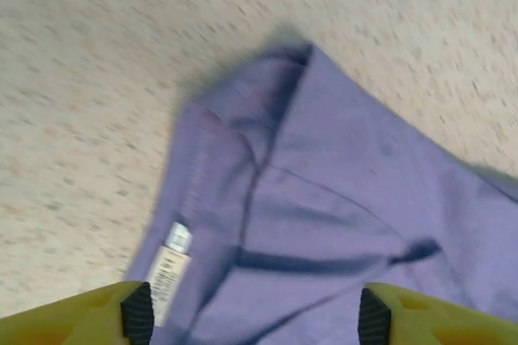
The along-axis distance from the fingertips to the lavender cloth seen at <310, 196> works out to 13.3cm.
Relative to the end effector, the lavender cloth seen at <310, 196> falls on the right.
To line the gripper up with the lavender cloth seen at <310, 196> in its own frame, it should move 3.3cm right and 5.5cm down.
